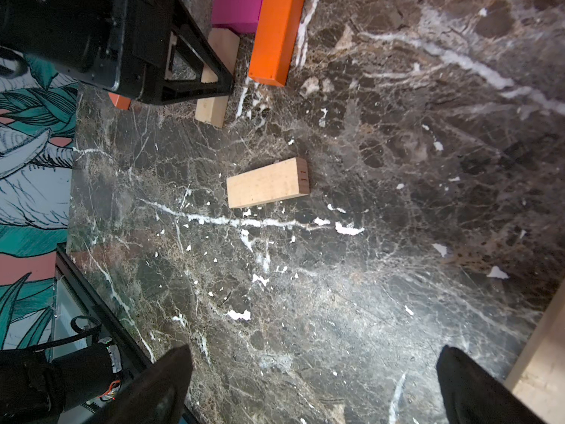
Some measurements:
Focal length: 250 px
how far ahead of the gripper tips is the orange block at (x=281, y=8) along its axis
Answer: About 0.162 meters, forward only.
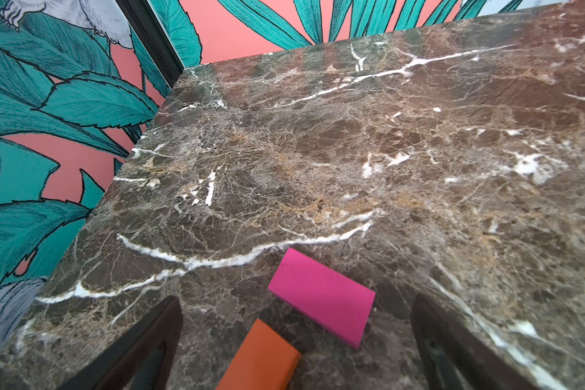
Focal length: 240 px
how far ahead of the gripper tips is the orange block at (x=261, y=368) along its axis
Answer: About 0.006 meters, forward only.
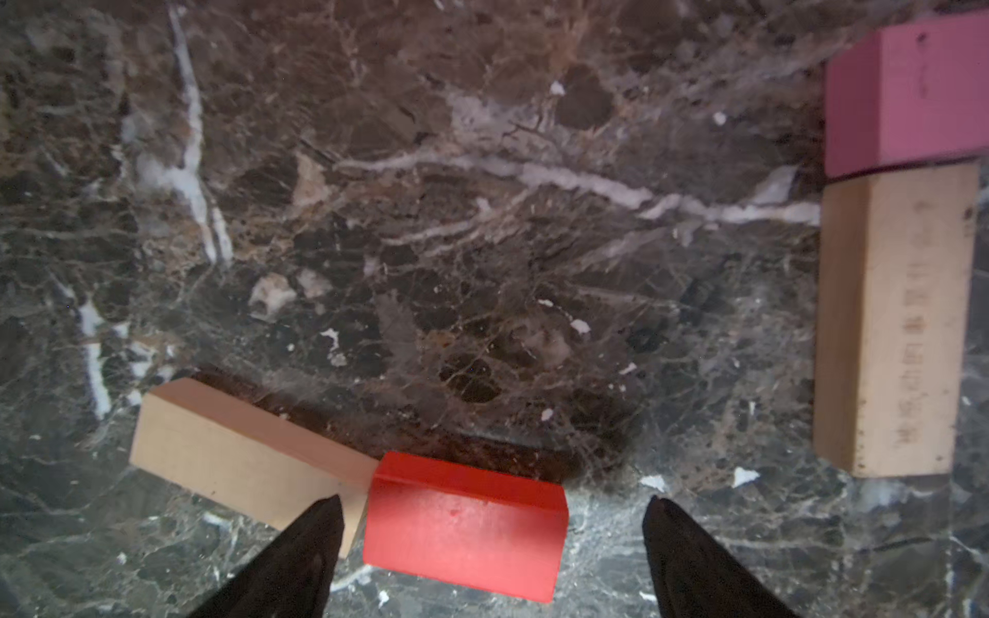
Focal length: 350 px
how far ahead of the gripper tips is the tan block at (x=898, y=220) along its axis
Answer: About 0.026 meters, forward only.
